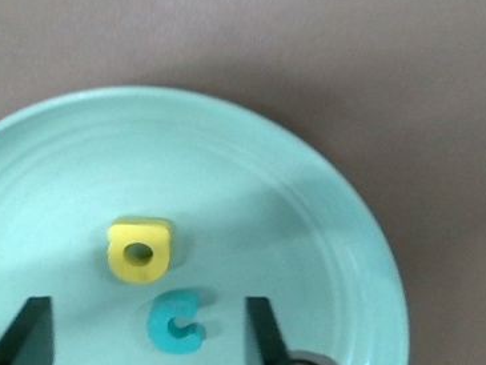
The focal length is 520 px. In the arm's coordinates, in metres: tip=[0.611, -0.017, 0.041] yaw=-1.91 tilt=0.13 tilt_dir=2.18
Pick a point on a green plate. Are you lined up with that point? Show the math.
Green plate: pixel (16, 160)
Spot straight below the gripper: (161, 265)
Error right in the picture ≈ -0.053 m
Error up in the picture ≈ 0.043 m
Picture right, in the arm's axes = (cos(yaw), sin(yaw)) = (cos(-1.91), sin(-1.91)) = (-0.333, -0.943)
Picture up, in the arm's axes = (-sin(yaw), cos(yaw)) = (0.943, -0.333)
Move = error right × picture right + error up × picture up = -0.053 × (-0.333, -0.943) + 0.043 × (0.943, -0.333) = (0.058, 0.036) m
Goal = tip + move = (0.611, -0.017) + (0.058, 0.036) = (0.669, 0.019) m
Length of the move = √(0.058² + 0.036²) = 0.068 m
Lined up (within 0.02 m)? 0.068 ≥ 0.02, so no
